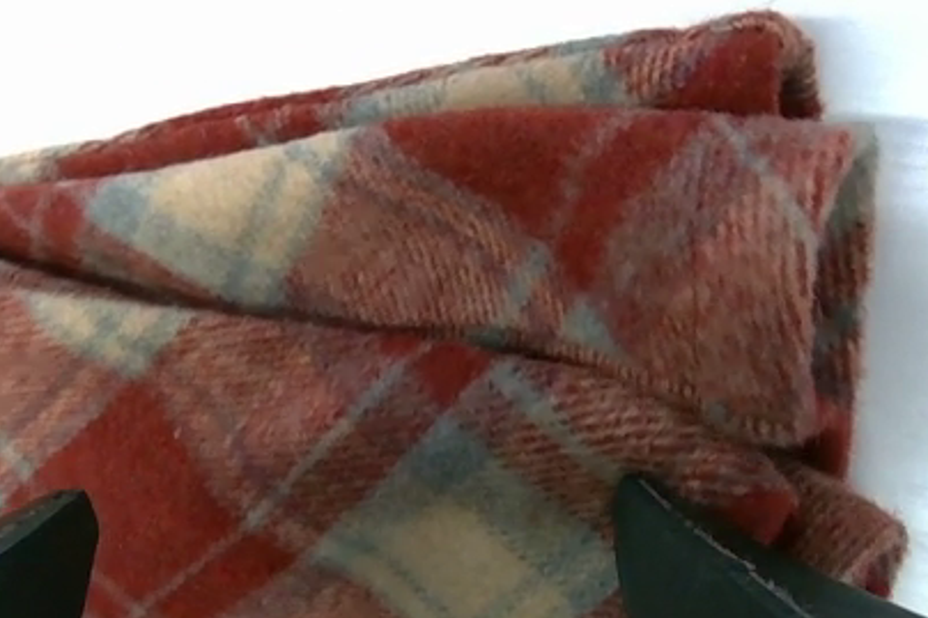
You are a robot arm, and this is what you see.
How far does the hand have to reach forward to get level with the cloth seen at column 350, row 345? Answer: 0.8 in
